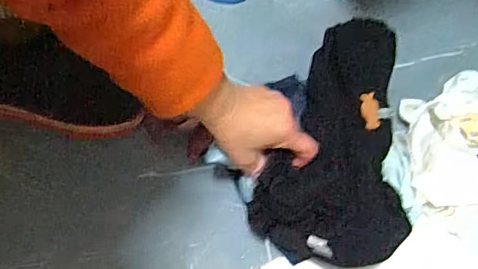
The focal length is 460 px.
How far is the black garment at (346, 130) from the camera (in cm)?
52.6
